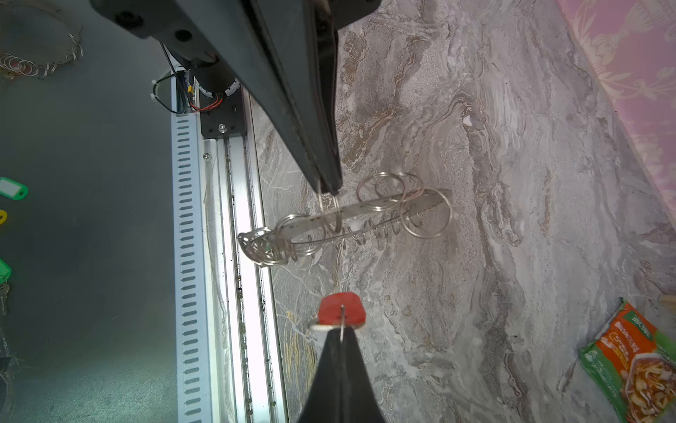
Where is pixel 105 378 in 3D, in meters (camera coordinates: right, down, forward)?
(-0.296, 0.203, 0.299)

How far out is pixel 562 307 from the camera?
37.1 cm

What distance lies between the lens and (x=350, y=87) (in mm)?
443

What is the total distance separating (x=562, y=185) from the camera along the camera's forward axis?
42.7 cm

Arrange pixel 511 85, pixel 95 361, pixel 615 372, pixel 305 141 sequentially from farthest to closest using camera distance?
pixel 511 85, pixel 615 372, pixel 95 361, pixel 305 141

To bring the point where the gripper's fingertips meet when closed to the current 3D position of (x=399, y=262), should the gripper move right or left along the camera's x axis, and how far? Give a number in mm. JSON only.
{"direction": "right", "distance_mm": 93}

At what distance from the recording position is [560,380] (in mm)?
344

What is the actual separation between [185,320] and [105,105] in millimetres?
355

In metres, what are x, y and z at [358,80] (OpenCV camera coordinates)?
(0.035, -0.220, 0.448)

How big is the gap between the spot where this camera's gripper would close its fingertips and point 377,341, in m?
0.280

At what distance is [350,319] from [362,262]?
26.7 centimetres

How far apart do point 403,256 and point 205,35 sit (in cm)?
35.0

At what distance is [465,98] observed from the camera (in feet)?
1.503

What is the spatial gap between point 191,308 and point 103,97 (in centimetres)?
36.0

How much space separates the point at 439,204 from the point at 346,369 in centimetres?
37.0

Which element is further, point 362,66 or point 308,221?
point 362,66

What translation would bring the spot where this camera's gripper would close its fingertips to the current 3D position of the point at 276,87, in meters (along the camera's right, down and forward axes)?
(-0.021, -0.088, -0.014)

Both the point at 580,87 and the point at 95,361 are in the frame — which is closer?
the point at 95,361

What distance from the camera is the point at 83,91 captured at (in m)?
0.395

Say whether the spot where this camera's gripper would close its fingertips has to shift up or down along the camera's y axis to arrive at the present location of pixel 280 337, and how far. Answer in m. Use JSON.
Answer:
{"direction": "down", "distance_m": 0.120}

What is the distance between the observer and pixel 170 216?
1.169 ft

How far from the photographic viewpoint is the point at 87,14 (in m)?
0.433

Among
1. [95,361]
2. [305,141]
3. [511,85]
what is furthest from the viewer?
[511,85]

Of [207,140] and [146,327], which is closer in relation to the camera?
[146,327]

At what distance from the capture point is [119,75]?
1.337ft

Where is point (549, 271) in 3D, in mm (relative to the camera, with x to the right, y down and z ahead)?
(338, 100, 384)

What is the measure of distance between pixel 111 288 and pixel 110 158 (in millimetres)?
187
